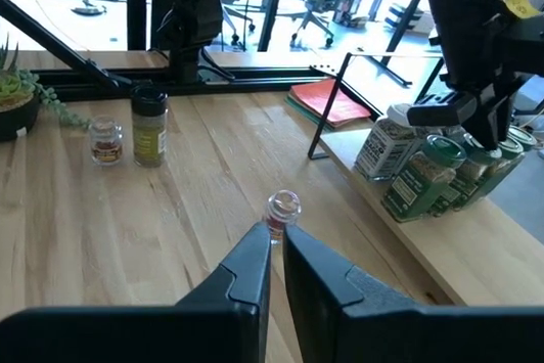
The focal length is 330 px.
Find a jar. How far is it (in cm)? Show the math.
Pixel: (425, 177)
Endpoints: (394, 218), (452, 141)
Size in pixels = sqrt((452 - 394)^2 + (218 - 141)^2) = 96 px
Real size ≈ 11.3 cm
Distance from the camera = focal length * real size / size in pixels = 330 * 11.3 / 96 = 38.8 cm
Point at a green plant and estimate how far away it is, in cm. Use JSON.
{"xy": [0, 88], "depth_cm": 41.1}
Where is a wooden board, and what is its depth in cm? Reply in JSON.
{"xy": [493, 267], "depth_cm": 39.5}
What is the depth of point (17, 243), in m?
0.346
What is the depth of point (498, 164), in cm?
40.5
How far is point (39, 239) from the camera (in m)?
0.355
